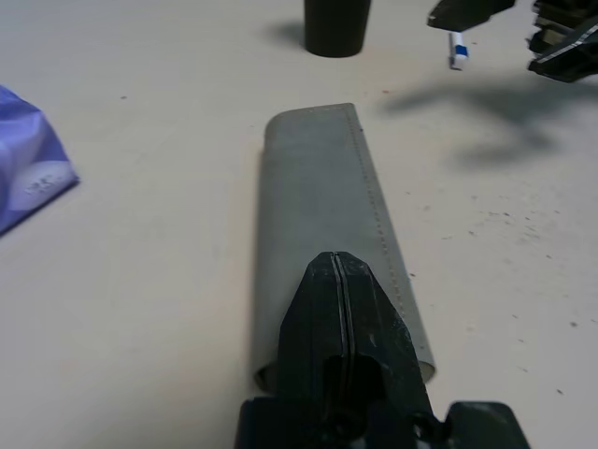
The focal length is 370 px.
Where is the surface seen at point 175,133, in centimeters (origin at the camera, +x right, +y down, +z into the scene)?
(-8.6, -6.4, 25.0)

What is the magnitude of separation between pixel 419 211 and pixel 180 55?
28.2 cm

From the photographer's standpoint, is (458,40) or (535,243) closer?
(535,243)

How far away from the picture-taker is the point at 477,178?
0.718 feet

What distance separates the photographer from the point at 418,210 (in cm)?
19.7

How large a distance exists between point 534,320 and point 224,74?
0.29 meters

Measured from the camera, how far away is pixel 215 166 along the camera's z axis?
0.22 m

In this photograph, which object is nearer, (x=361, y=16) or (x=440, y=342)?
(x=440, y=342)

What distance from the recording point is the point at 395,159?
231mm

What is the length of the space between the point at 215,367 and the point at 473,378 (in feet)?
0.31

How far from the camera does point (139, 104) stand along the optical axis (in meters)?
0.28

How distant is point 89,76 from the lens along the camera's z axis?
315 millimetres

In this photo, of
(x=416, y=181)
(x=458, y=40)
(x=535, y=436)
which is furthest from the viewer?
(x=458, y=40)

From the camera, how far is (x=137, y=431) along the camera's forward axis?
0.389 ft

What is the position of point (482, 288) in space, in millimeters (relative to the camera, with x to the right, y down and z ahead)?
(80, 27, 161)

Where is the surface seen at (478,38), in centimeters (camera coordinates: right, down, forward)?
(19.4, -20.6, 39.7)

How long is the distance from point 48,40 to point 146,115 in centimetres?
21.2

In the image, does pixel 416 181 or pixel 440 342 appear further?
pixel 416 181

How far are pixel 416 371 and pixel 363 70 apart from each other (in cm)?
31.0

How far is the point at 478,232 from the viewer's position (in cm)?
18.6

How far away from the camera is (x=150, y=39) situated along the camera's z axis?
1.248 feet

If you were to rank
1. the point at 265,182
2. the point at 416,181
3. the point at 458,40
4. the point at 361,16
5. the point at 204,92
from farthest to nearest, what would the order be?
the point at 458,40, the point at 361,16, the point at 204,92, the point at 416,181, the point at 265,182
